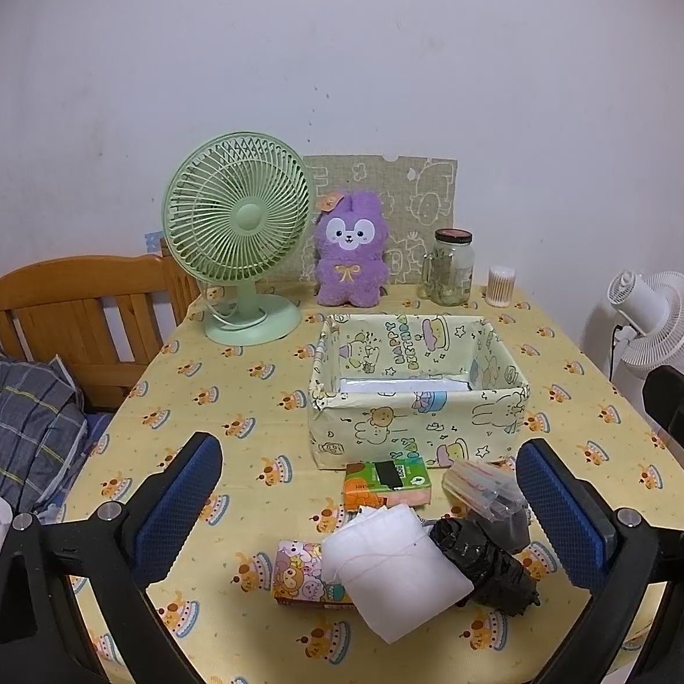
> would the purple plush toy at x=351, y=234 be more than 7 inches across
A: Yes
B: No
B: No
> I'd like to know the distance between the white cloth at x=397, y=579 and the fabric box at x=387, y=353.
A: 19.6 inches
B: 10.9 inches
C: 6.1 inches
B: 10.9 inches
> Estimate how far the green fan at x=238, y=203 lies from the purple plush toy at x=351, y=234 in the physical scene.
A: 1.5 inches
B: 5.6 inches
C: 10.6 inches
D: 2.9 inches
C: 10.6 inches
